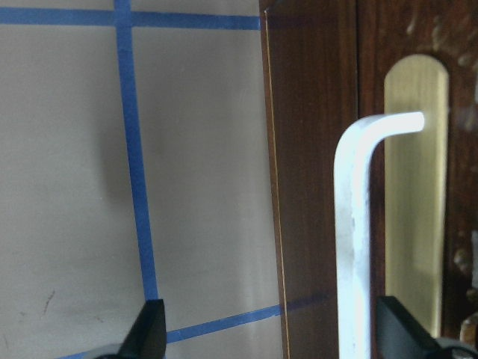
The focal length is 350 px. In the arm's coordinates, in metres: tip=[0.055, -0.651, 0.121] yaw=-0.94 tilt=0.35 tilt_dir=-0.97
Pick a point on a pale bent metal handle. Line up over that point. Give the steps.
Pale bent metal handle: at (352, 224)
Spot straight below the gripper: (205, 236)
Gap right in the image ≈ 0.019 m
Gap up in the image ≈ 0.044 m
Image right, in the arm's axes = (cos(yaw), sin(yaw)) = (cos(-0.94), sin(-0.94)) = (0.590, -0.808)
Image up, in the arm's axes = (-sin(yaw), cos(yaw)) = (0.808, 0.590)
Move = gap right × image right + gap up × image up = 0.019 × (0.590, -0.808) + 0.044 × (0.808, 0.590) = (0.047, 0.011) m
New position = tip + move = (0.055, -0.651) + (0.047, 0.011) = (0.102, -0.640) m
Length of the move = √(0.047² + 0.011²) = 0.048 m
Lined up to begin with (within 0.02 m)? 0.048 ≥ 0.02, so no
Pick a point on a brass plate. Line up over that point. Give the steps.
Brass plate: at (416, 188)
Spot straight below the gripper: (205, 236)
Gap right in the image ≈ 0.048 m
Gap up in the image ≈ 0.056 m
Image right, in the arm's axes = (cos(yaw), sin(yaw)) = (cos(-0.94), sin(-0.94)) = (0.590, -0.808)
Image up, in the arm's axes = (-sin(yaw), cos(yaw)) = (0.808, 0.590)
Move = gap right × image right + gap up × image up = 0.048 × (0.590, -0.808) + 0.056 × (0.808, 0.590) = (0.074, -0.006) m
New position = tip + move = (0.055, -0.651) + (0.074, -0.006) = (0.129, -0.657) m
Length of the move = √(0.074² + (-0.006)²) = 0.074 m
Lined up to begin with (within 0.02 m)? 0.074 ≥ 0.02, so no
